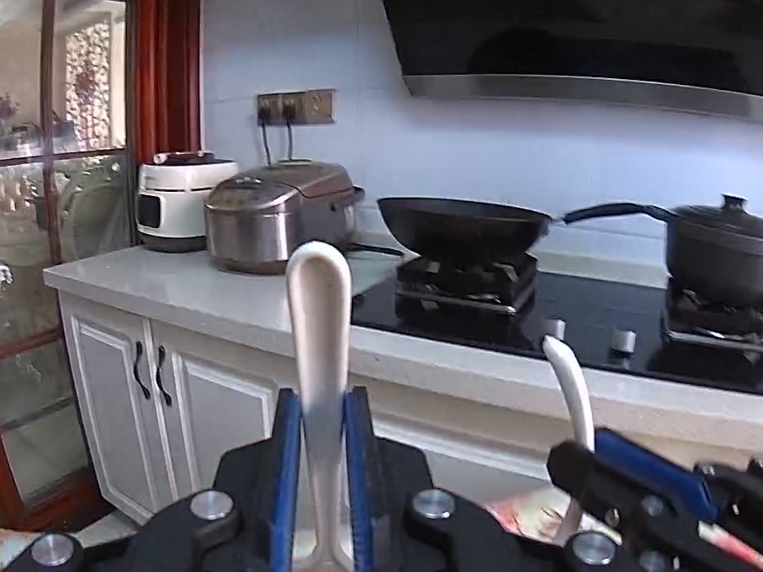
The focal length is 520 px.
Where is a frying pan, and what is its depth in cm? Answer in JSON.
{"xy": [453, 230], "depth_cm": 78.3}
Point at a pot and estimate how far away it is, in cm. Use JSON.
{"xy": [725, 253], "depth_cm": 57.7}
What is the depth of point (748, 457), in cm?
43.0
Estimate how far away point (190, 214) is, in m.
1.244
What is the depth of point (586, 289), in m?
0.895
